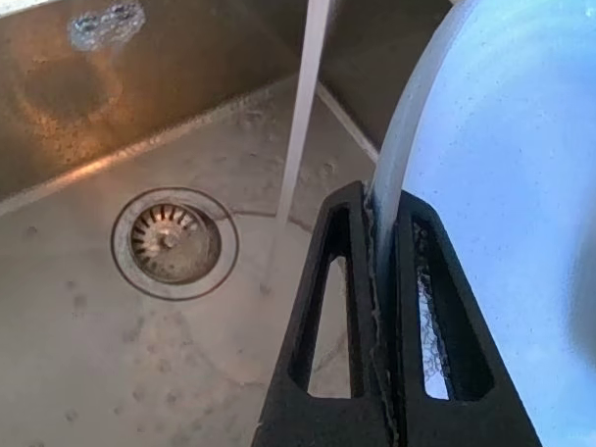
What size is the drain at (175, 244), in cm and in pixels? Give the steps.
Real span: about 10.9 cm
Edge pixels: (112, 244), (237, 244)
Span in the image = 237 - 112 = 125 px
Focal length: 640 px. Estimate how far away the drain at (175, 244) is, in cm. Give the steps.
Distance from the camera = focal length * real span / span in the image = 640 * 10.9 / 125 = 55.8 cm
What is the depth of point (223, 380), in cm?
52.2
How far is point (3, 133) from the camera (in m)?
0.480
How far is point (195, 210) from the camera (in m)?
0.582
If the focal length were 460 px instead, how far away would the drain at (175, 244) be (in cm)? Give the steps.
Distance from the camera = focal length * real span / span in the image = 460 * 10.9 / 125 = 40.1 cm
